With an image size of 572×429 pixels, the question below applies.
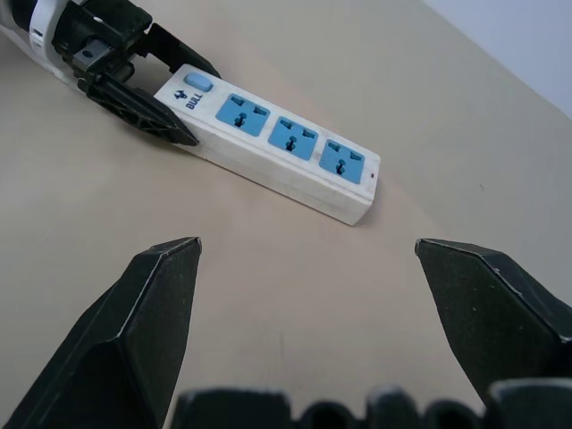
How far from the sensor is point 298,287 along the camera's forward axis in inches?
9.30

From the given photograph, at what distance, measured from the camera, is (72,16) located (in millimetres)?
214

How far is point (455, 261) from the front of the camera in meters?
0.083

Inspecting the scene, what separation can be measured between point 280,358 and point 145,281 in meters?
0.158

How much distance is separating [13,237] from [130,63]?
138 mm

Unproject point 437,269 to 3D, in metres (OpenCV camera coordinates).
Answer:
(0.041, 0.015, 0.092)

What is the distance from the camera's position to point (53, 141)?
0.765ft

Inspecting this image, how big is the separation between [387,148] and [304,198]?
0.129 meters

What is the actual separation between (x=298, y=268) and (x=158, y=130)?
0.442 feet

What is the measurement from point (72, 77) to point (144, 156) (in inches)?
3.17

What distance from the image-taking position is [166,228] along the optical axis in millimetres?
228

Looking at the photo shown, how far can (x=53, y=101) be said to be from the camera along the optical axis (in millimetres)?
250

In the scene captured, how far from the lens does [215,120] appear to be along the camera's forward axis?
0.799ft

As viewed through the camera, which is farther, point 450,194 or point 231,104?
point 450,194

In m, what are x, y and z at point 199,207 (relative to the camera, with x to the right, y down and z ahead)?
(-0.057, -0.004, 0.244)

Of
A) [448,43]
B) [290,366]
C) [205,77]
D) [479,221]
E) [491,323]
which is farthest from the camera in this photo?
[448,43]

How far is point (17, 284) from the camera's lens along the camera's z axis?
18.3cm

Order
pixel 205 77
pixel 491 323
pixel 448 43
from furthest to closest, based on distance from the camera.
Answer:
pixel 448 43 > pixel 205 77 > pixel 491 323

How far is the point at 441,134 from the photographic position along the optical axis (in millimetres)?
401

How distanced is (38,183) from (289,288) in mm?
170

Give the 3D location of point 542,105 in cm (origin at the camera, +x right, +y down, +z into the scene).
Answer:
(39.8, -16.4, 53.1)

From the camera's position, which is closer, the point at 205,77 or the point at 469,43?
the point at 205,77

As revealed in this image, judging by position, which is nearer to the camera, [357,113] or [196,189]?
[196,189]
